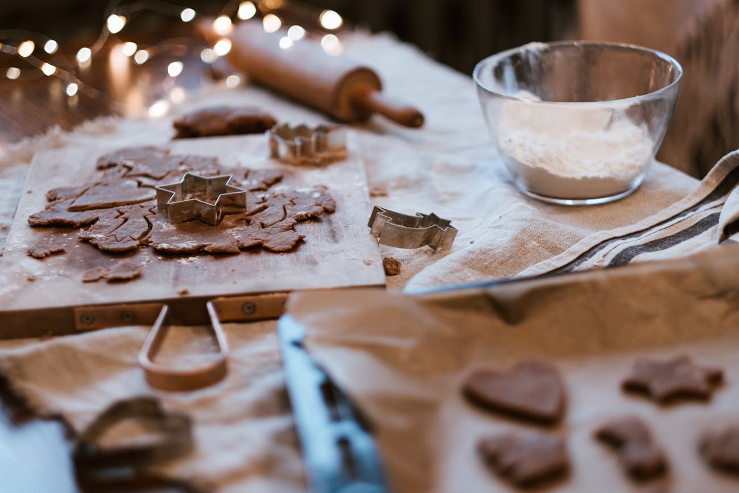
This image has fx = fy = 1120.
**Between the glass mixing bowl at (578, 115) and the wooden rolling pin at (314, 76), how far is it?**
About 0.384 m.

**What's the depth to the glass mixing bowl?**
0.939 m or so.

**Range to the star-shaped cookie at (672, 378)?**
Somewhere near 0.724 m.

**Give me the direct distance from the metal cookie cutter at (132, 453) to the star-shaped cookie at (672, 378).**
Just about 0.351 m.

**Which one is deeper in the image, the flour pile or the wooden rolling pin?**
The wooden rolling pin sits farther back.

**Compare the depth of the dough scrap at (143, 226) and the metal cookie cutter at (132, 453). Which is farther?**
The dough scrap is more distant.

